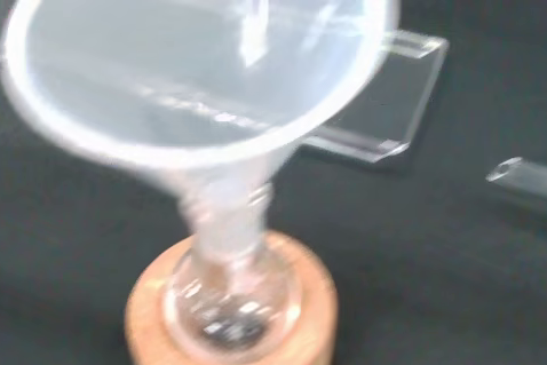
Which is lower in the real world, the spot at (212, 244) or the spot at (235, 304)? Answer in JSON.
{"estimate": "spot at (235, 304)"}
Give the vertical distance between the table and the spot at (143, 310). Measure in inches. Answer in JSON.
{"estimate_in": 1.2}
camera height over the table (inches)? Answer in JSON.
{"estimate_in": 9.9}
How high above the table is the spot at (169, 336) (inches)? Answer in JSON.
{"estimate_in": 1.2}
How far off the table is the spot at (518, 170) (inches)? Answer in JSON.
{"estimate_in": 0.6}
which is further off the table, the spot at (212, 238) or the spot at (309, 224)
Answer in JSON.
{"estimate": "spot at (212, 238)"}
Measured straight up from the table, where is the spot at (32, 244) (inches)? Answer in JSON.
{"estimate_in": 0.0}
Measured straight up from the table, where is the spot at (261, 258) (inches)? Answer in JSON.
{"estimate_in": 2.4}
